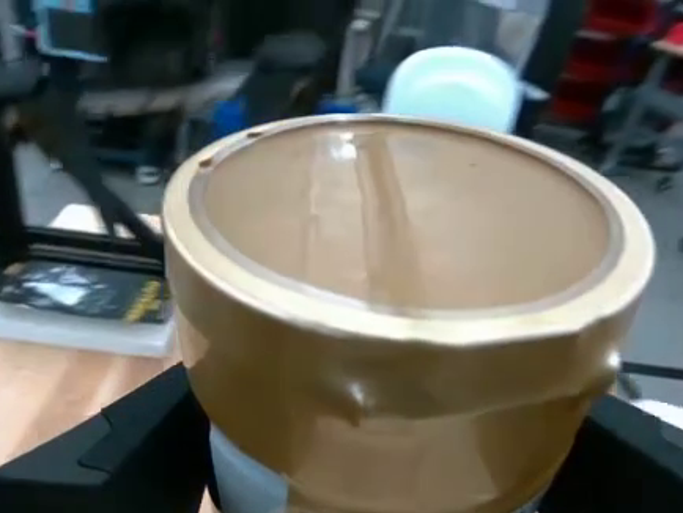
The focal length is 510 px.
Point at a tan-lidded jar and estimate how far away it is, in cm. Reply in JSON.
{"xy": [428, 244], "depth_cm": 8.1}
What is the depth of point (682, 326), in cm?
239.2
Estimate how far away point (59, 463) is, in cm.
6.0
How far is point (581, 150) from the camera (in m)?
4.47
